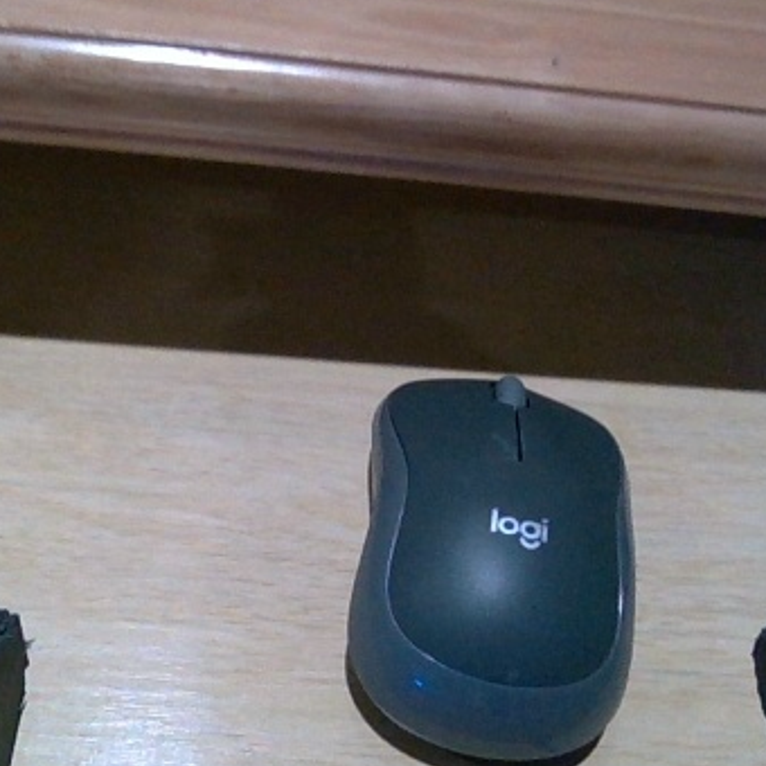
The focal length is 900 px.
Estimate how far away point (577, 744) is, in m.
0.16
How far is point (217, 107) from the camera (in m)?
0.19
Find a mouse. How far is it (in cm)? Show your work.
Position in the image: (492, 609)
Edges: (363, 551), (634, 584)
Size in the image = √((634 - 363)² + (584 - 551)²) = 273 px
Actual size ≈ 5.2 cm
Distance from the camera = focal length · actual size / size in the image = 900 · 5.2 / 273 = 17.1 cm
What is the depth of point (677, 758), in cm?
17.7
